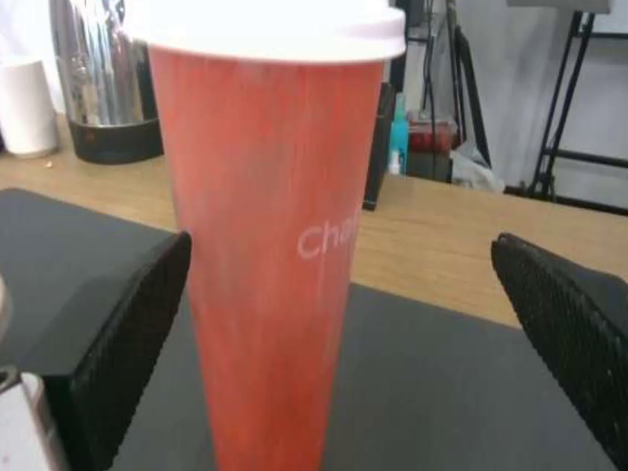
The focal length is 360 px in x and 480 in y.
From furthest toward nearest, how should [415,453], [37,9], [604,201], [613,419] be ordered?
[604,201]
[37,9]
[415,453]
[613,419]

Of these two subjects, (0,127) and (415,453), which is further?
(0,127)

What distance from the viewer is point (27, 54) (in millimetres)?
698

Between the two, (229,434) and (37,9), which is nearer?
(229,434)

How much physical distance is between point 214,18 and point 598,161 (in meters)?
2.77

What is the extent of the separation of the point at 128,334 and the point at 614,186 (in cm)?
305.6

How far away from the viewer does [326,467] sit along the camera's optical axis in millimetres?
208

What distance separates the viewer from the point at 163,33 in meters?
0.09

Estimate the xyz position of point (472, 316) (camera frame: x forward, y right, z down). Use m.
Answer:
(0.310, 0.136, 0.052)

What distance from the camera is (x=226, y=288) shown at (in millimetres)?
122

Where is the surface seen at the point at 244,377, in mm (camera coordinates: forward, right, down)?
(137, -27, 41)

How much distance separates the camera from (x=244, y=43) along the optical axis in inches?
3.32

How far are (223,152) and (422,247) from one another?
32.5 cm

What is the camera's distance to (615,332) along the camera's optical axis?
0.08m

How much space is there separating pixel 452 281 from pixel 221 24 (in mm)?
313

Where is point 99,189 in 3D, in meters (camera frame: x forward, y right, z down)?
(0.460, -0.277, -0.044)

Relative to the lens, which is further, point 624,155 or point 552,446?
point 624,155

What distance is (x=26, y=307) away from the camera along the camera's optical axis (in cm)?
29.2

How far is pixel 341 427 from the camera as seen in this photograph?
22.7 cm

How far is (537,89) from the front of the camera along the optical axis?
2.33 metres

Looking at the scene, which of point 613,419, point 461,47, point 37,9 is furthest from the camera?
point 461,47

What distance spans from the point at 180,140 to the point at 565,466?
252 mm
